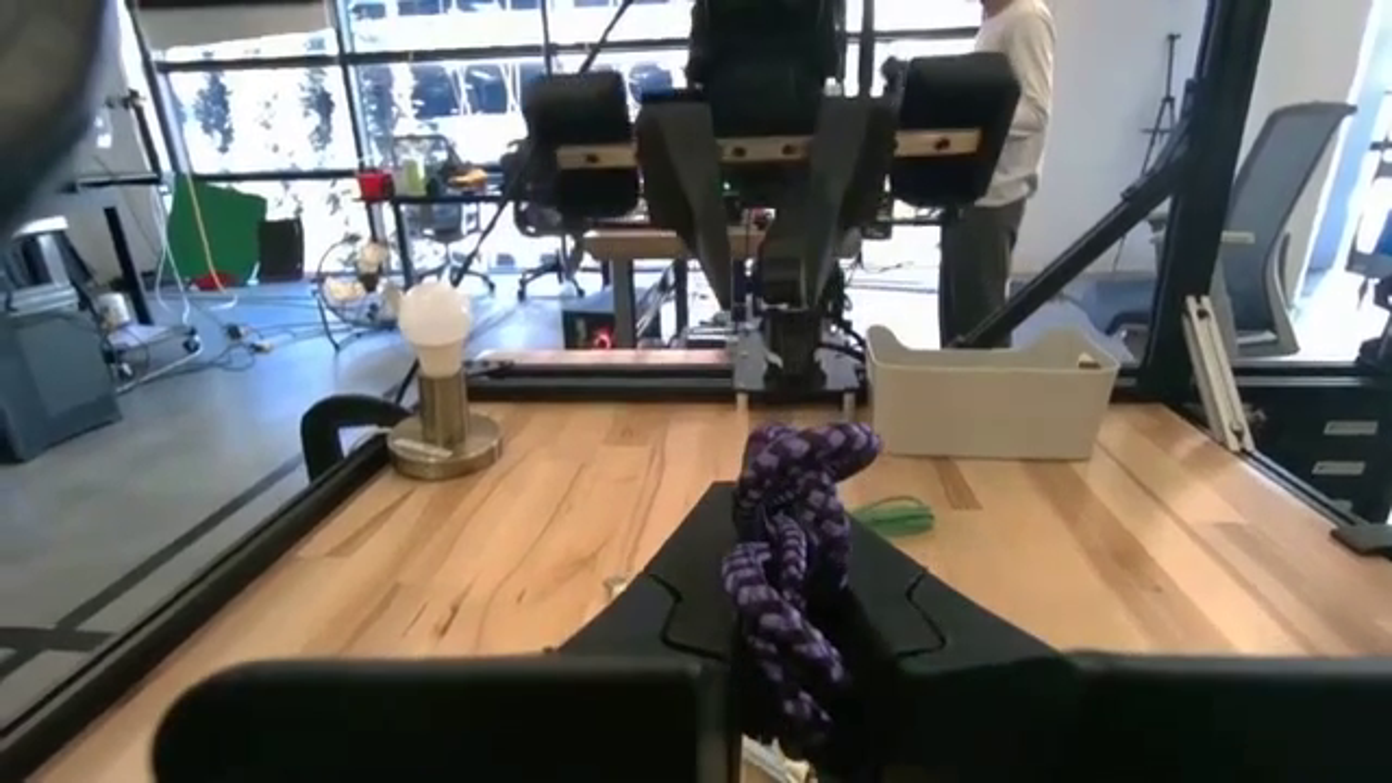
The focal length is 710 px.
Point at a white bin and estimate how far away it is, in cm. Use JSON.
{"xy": [1008, 403], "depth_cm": 56.9}
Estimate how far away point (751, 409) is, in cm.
71.4
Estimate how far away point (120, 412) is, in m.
3.206
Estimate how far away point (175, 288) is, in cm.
389.8
